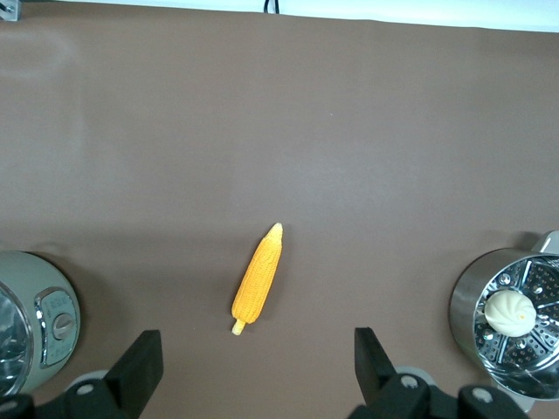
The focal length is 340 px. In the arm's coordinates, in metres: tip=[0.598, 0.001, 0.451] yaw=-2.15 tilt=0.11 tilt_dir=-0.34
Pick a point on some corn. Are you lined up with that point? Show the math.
Corn: pixel (251, 294)
Where the gripper would land: (279, 242)
Offset right in the picture ≈ -0.051 m
Offset up in the picture ≈ -0.088 m
Picture right, in the arm's axes = (cos(yaw), sin(yaw)) = (cos(-2.15), sin(-2.15)) = (-0.547, -0.837)
Picture up, in the arm's axes = (-sin(yaw), cos(yaw)) = (0.837, -0.547)
Move = offset right × picture right + offset up × picture up = -0.051 × (-0.547, -0.837) + (-0.088) × (0.837, -0.547) = (-0.046, 0.091) m
Goal = tip + move = (0.598, 0.001) + (-0.046, 0.091) = (0.552, 0.092) m
Length of the move = √((-0.046)² + 0.091²) = 0.102 m
Lined up (within 0.02 m)? 0.102 ≥ 0.02, so no
